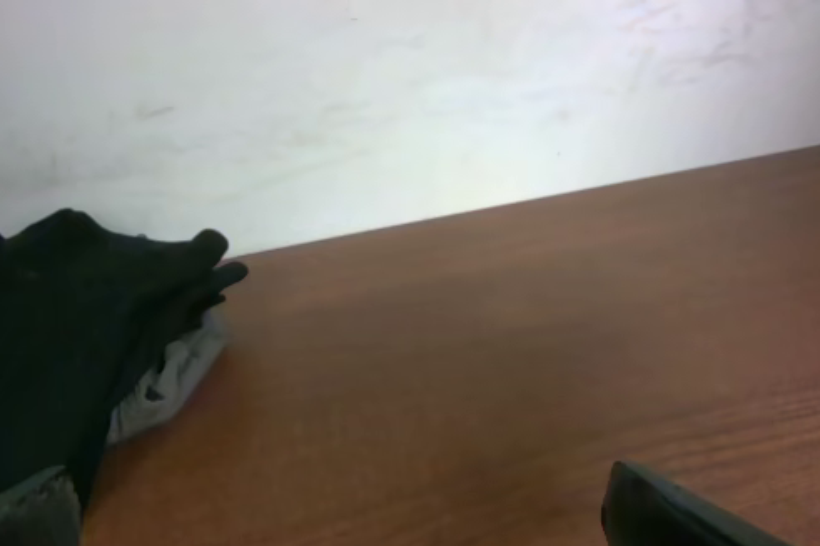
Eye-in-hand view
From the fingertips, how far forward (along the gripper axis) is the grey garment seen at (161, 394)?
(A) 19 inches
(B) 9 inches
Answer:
B
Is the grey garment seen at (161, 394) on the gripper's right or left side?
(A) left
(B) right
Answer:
A
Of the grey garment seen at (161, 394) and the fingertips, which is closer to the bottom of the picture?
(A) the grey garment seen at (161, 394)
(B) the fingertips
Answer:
B
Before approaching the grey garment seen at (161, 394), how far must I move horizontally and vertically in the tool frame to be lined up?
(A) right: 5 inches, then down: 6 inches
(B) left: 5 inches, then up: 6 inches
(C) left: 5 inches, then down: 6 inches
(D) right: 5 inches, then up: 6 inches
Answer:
C
